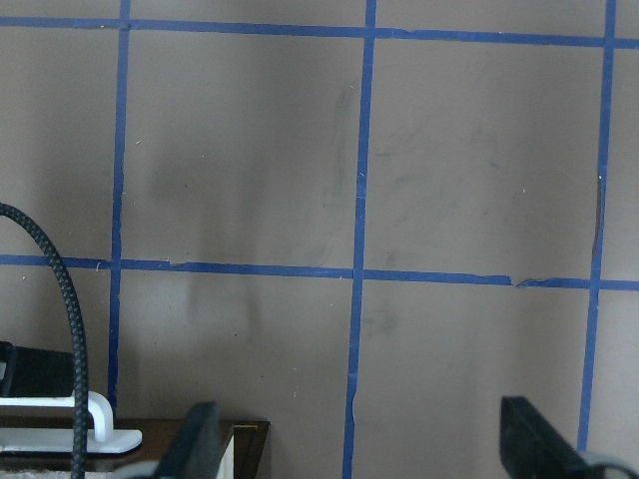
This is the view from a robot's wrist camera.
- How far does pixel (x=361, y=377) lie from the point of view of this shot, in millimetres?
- 472 mm.
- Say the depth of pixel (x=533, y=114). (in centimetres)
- 45.7 cm.
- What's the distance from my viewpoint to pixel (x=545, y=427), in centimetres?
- 12.3 cm.
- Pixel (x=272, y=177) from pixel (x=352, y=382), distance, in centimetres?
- 22.4 cm.
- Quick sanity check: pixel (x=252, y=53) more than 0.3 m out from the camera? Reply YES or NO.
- YES.
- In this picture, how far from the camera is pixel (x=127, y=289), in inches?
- 18.5 in.
